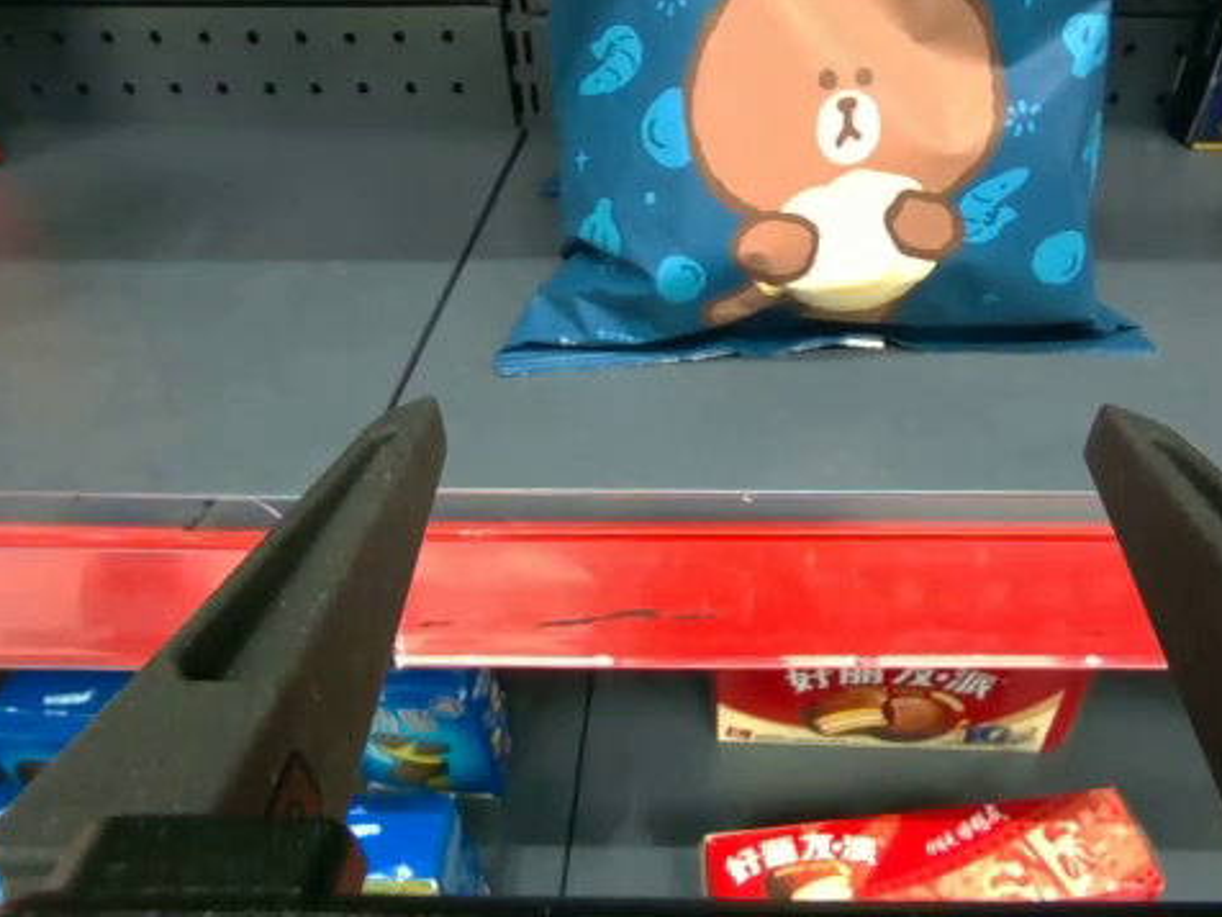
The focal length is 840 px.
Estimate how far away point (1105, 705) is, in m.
0.656
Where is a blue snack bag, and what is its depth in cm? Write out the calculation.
Pixel: (822, 170)
Edge pixels: (559, 182), (1097, 162)
Span in the image = sqrt((1097 - 559)^2 + (182 - 162)^2) = 538 px
Physical span ≈ 17.3 cm
Distance from the camera = focal length * physical span / span in the image = 840 * 17.3 / 538 = 27.0 cm
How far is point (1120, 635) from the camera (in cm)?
24.0
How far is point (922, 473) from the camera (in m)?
0.239
